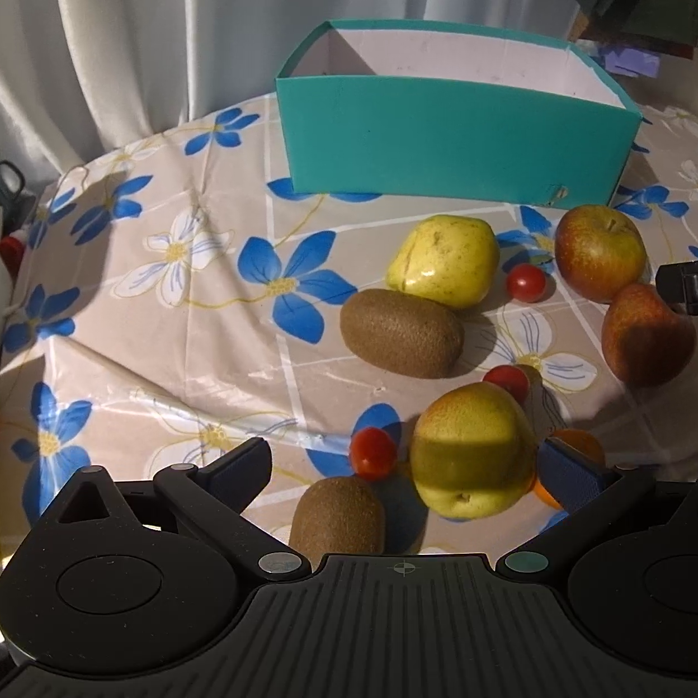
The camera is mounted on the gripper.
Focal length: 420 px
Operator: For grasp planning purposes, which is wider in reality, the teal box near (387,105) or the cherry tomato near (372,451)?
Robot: The teal box
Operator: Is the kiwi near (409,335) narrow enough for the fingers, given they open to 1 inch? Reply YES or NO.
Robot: NO
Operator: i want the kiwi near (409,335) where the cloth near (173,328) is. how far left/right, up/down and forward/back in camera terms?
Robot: 6 inches to the left / 0 inches up / 2 inches forward
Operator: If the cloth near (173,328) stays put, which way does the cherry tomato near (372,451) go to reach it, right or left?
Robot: Left
